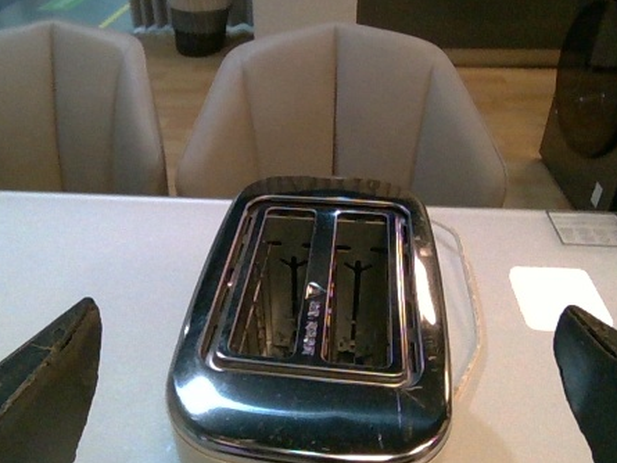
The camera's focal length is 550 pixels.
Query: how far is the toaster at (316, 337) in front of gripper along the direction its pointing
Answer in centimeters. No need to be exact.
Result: 15 centimeters
